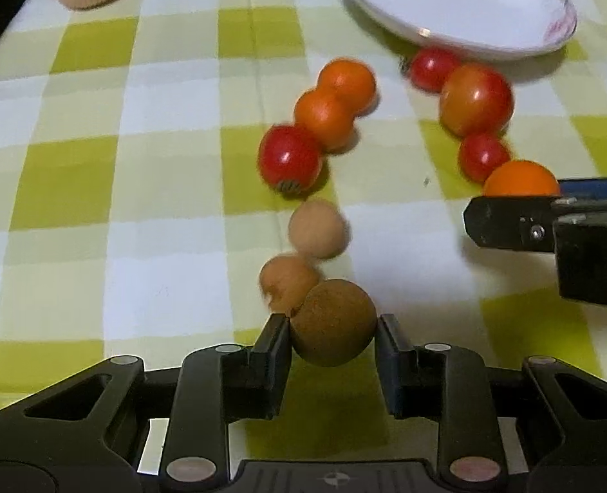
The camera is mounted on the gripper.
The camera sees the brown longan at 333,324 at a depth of 15 centimeters.
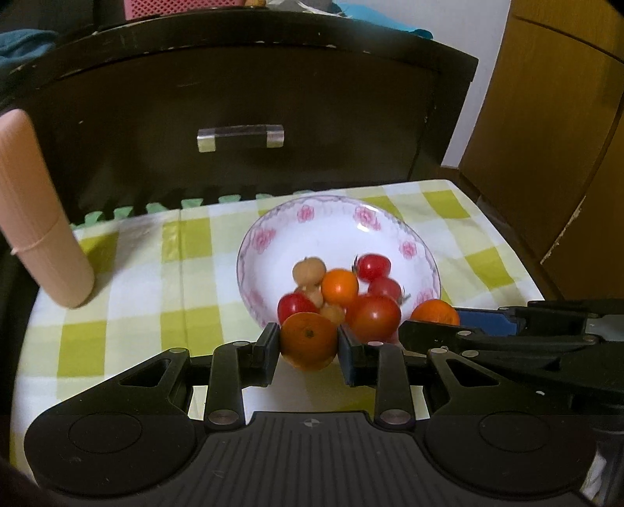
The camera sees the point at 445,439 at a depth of 5 centimeters.
